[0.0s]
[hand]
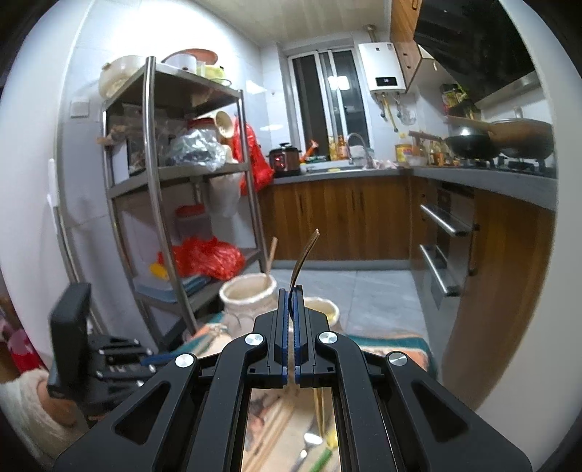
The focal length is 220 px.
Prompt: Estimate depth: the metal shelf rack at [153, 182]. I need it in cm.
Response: Approx. 53 centimeters.

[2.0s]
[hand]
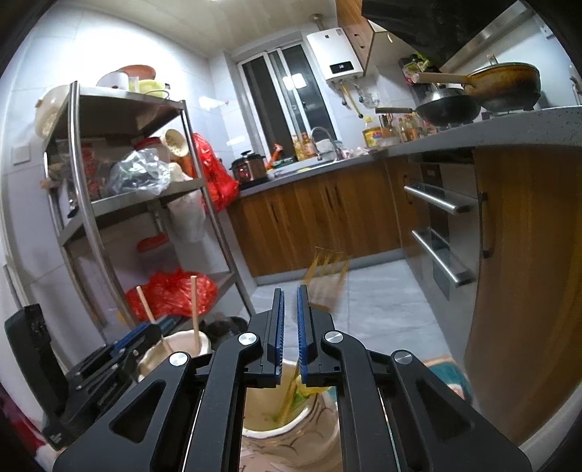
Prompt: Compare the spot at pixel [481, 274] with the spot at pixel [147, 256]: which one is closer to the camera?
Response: The spot at pixel [481, 274].

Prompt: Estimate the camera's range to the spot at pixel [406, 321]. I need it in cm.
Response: Approx. 94 centimeters.

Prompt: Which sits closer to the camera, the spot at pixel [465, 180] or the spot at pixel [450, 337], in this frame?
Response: The spot at pixel [465, 180].

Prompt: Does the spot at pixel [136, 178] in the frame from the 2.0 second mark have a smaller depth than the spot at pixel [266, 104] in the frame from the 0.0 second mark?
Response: Yes.

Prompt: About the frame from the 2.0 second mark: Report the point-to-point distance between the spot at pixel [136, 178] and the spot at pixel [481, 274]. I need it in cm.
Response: Approx. 96 centimeters.

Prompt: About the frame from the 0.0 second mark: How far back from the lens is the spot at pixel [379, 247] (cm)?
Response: Approx. 163 centimeters.

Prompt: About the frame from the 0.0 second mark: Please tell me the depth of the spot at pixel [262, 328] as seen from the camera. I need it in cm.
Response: Approx. 9 centimeters.

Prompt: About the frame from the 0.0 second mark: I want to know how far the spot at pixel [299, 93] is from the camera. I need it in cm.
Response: Approx. 208 centimeters.

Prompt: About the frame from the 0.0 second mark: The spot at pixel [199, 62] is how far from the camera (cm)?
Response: Approx. 64 centimeters.

